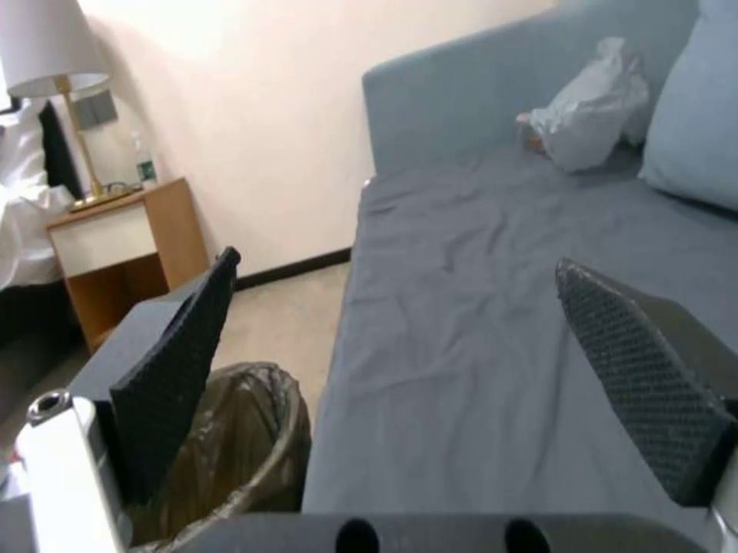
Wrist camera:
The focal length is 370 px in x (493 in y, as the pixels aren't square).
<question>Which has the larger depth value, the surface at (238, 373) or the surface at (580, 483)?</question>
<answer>Of the surface at (238, 373) and the surface at (580, 483), the camera is farther from the surface at (238, 373).</answer>
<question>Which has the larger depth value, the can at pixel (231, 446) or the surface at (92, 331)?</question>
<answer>Of the can at pixel (231, 446) and the surface at (92, 331), the camera is farther from the surface at (92, 331).</answer>
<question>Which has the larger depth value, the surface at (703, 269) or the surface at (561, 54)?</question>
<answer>Of the surface at (703, 269) and the surface at (561, 54), the camera is farther from the surface at (561, 54).</answer>
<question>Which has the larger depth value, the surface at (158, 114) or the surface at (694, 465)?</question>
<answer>Of the surface at (158, 114) and the surface at (694, 465), the camera is farther from the surface at (158, 114).</answer>
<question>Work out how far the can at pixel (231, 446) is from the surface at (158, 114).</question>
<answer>Going straight from the can at pixel (231, 446) to the surface at (158, 114) covers 52.5 inches.</answer>
